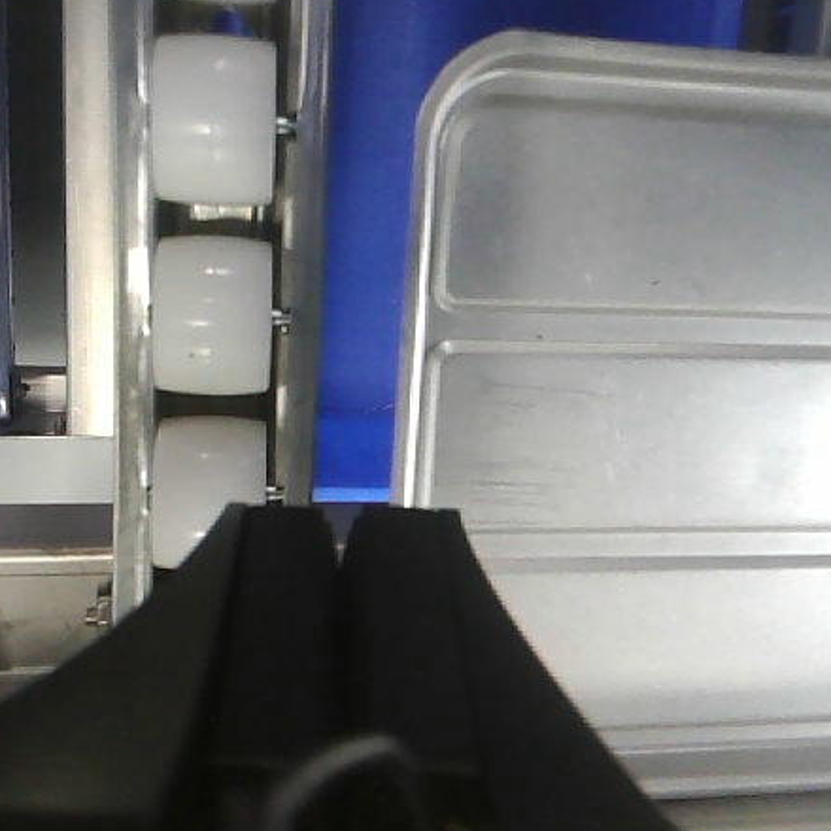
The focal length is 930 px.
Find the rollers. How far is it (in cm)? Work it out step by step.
Position in the image: (210, 320)
Edge pixels: (212, 237), (212, 395)
Apparent size = 395 - 237 = 158 px
Real size ~ 3.1 cm
Depth = focal length * real size / apparent size = 930 * 3.1 / 158 = 18.2 cm
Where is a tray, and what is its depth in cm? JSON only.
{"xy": [686, 435], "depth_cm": 18.1}
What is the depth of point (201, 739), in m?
0.07
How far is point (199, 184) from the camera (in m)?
0.18
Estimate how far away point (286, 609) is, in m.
0.09
